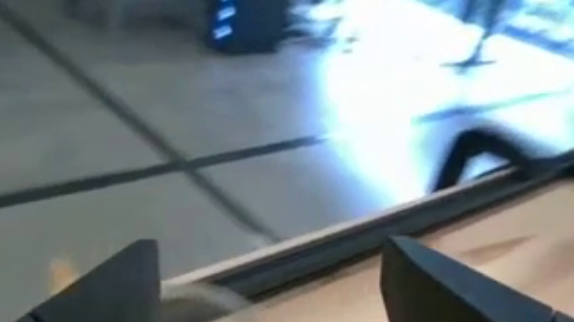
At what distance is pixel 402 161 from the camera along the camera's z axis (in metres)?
2.907

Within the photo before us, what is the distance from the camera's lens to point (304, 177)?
8.251 feet

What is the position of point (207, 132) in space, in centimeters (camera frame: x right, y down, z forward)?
(-37.7, -13.4, 270.8)

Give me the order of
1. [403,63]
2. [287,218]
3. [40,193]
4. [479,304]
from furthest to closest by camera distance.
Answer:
[403,63], [287,218], [40,193], [479,304]

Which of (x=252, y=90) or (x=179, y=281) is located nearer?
(x=179, y=281)

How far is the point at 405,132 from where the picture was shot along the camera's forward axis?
3278 mm

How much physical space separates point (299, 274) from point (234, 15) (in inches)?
137.25

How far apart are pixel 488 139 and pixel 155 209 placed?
153.7 cm

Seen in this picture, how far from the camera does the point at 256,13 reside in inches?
151.05

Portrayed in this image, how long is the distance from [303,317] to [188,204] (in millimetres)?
1762

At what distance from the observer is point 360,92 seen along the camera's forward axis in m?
3.724

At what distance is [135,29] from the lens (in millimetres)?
3901

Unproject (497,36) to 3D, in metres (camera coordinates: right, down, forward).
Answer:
(1.671, -0.997, 4.871)

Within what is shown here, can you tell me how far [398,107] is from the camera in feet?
11.898

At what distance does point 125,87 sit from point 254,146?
810mm

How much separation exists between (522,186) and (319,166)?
2.021 metres

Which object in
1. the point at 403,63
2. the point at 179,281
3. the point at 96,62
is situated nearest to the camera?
the point at 179,281

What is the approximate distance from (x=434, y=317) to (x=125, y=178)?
216.4cm

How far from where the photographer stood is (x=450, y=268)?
0.093m

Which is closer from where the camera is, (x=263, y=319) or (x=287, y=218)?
(x=263, y=319)

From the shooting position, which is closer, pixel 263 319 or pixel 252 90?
pixel 263 319

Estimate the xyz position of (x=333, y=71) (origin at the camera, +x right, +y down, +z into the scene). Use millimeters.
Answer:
(302, -606, 3995)

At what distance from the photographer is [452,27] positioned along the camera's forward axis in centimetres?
502.1
